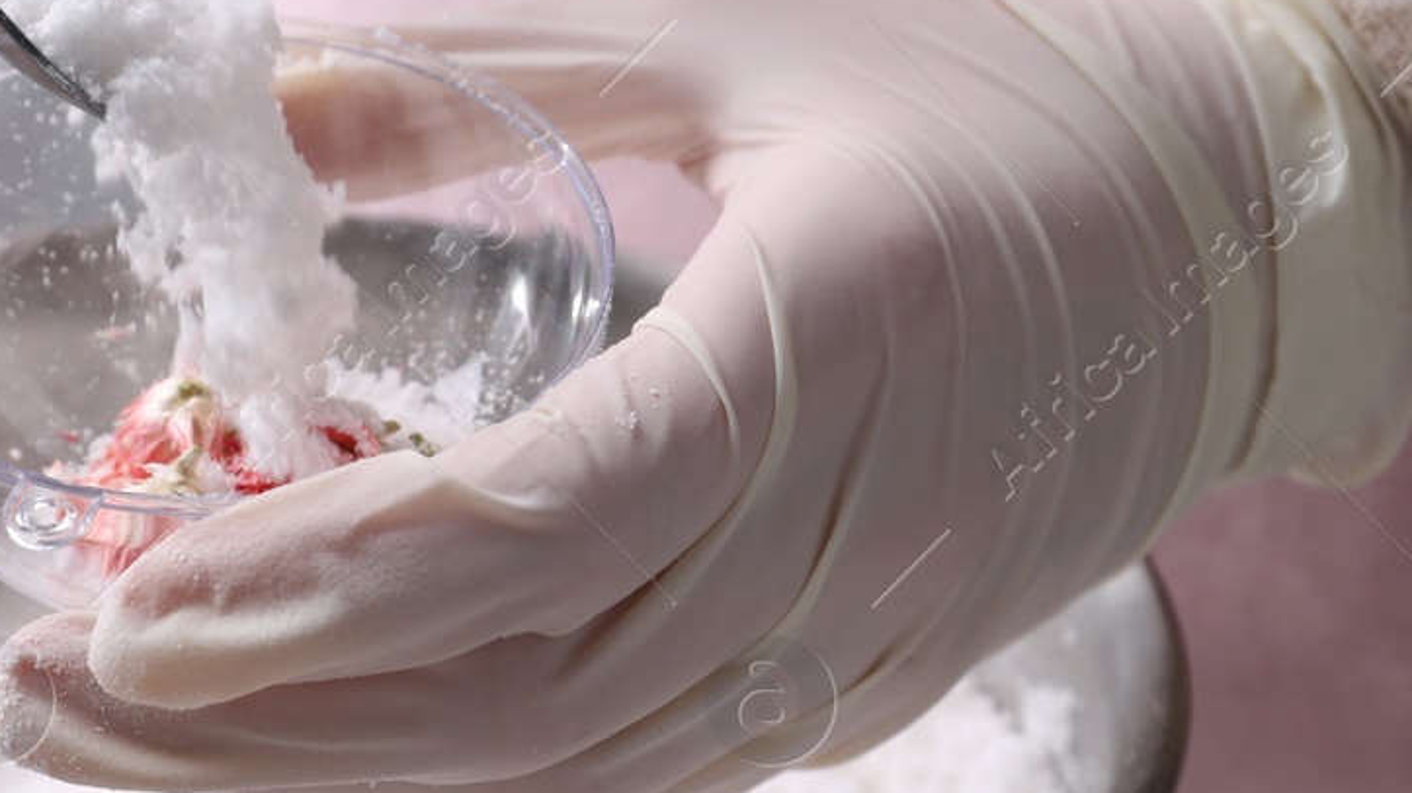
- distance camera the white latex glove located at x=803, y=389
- Approx. 35.8 centimeters.
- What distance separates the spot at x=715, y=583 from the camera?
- Approx. 35.5 centimeters.
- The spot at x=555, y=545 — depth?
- Approx. 33.9 centimeters.
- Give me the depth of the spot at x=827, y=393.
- Approx. 36.0 centimeters.
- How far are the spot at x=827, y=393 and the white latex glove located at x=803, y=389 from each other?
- Approx. 0.4 centimeters.
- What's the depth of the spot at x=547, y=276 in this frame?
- Approx. 39.4 centimeters.
